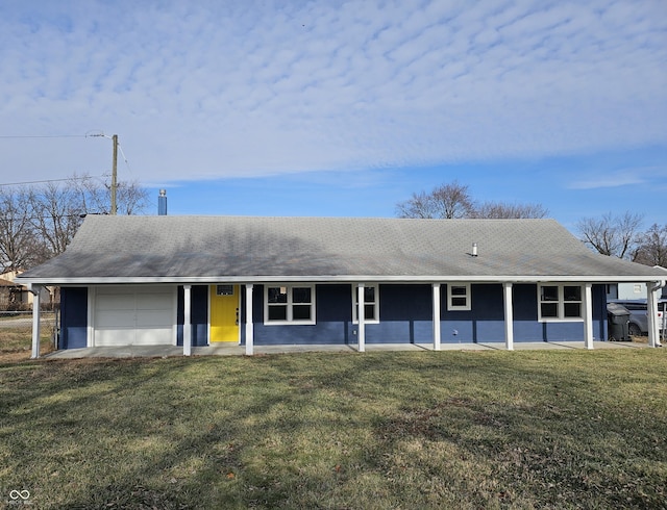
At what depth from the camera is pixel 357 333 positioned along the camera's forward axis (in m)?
15.0

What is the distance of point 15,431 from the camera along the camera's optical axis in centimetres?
615

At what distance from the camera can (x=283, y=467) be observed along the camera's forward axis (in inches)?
192

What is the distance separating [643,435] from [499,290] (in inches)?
380

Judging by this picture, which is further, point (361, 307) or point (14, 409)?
point (361, 307)

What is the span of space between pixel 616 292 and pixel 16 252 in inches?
2045

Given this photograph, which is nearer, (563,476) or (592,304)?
(563,476)

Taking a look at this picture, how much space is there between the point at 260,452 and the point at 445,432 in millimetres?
2280

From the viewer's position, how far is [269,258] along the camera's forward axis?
1438 centimetres

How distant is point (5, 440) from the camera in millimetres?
5762

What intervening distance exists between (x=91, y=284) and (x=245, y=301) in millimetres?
4274

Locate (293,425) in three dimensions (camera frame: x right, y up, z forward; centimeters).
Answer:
(-51, -218, 633)

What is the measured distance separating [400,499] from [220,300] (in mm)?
11347

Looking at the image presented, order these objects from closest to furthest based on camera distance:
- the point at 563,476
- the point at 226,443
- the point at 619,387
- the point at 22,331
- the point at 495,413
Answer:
1. the point at 563,476
2. the point at 226,443
3. the point at 495,413
4. the point at 619,387
5. the point at 22,331

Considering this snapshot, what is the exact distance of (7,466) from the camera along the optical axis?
4898mm

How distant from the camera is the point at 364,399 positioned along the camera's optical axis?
7785mm

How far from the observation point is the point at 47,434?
6.00m

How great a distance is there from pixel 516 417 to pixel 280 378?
4.51m

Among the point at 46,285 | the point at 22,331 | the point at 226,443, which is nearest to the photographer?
the point at 226,443

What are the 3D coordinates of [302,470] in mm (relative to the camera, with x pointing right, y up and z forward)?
(-299, -2100, 4801)

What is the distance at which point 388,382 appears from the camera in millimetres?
9078

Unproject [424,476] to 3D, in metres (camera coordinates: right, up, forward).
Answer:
(0.86, -2.10, 4.68)

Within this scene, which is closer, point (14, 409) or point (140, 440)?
point (140, 440)
